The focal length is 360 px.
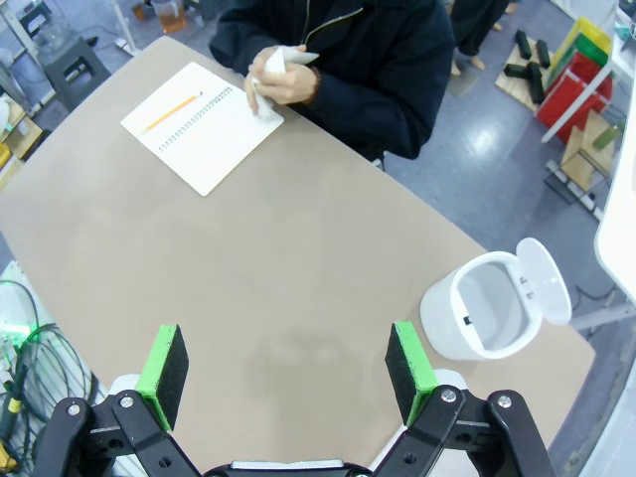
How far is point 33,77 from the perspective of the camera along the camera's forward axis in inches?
70.41

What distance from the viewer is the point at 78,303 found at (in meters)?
0.538

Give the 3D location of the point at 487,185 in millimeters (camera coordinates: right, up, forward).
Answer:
(846, 312, 1650)

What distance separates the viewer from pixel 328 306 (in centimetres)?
55.3

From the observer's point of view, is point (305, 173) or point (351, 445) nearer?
point (351, 445)

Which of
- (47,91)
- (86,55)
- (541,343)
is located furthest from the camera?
(47,91)

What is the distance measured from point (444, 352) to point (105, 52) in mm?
2510

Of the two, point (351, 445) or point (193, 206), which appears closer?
point (351, 445)

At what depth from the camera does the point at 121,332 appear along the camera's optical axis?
52.9cm

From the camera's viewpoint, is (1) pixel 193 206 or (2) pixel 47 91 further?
(2) pixel 47 91

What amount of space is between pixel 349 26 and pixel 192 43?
1.727 m

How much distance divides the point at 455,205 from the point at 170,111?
1346mm

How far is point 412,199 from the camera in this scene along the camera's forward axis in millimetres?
611

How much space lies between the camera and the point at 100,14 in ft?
6.503

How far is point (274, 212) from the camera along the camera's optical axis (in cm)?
59.6

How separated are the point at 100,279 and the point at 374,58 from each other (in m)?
0.637

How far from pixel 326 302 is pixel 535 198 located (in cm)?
160.1

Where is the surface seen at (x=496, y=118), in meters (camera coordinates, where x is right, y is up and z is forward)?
(1.011, 0.730, 1.783)

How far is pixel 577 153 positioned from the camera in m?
1.355

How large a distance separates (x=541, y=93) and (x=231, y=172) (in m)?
2.080

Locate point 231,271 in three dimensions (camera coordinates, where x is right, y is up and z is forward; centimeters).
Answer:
(-13.8, -3.8, 56.5)

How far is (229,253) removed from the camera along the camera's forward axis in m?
0.573

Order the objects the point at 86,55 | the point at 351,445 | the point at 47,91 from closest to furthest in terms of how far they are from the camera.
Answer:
the point at 351,445, the point at 86,55, the point at 47,91
